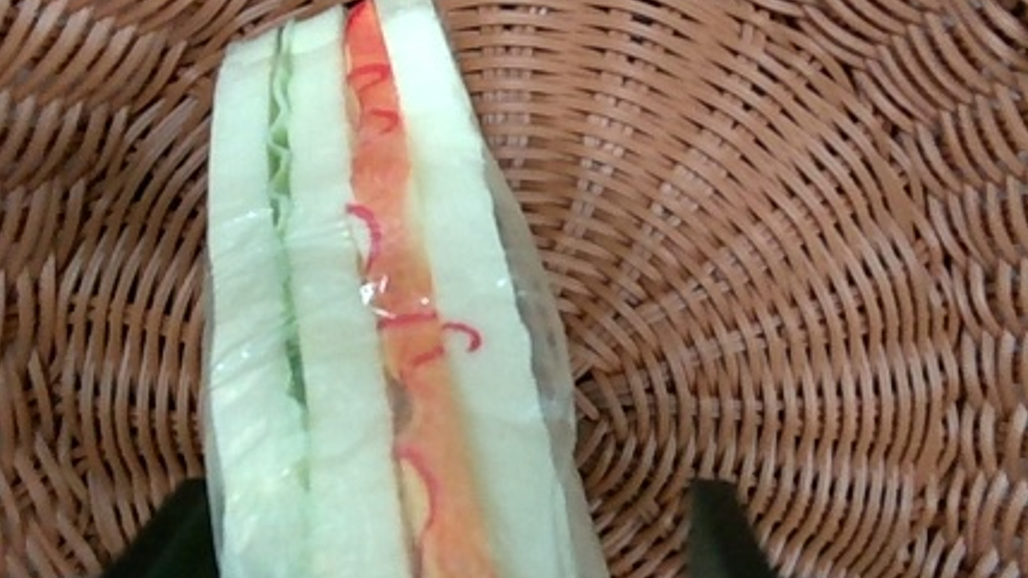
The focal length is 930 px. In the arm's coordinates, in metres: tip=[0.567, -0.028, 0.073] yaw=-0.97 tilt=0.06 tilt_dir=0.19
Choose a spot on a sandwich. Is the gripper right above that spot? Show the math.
Sandwich: pixel (389, 416)
Spot straight below the gripper: (464, 509)
Error right in the image ≈ -0.009 m
Error up in the image ≈ 0.026 m
Image right, in the arm's axes = (cos(yaw), sin(yaw)) = (cos(-0.97), sin(-0.97)) = (0.565, -0.825)
Image up, in the arm's axes = (-sin(yaw), cos(yaw)) = (0.825, 0.565)
Move = error right × image right + error up × image up = -0.009 × (0.565, -0.825) + 0.026 × (0.825, 0.565) = (0.016, 0.022) m
Goal = tip + move = (0.567, -0.028) + (0.016, 0.022) = (0.583, -0.006) m
Distance to move = √(0.016² + 0.022²) = 0.027 m
Lined up (within 0.02 m)? 0.027 ≥ 0.02, so no
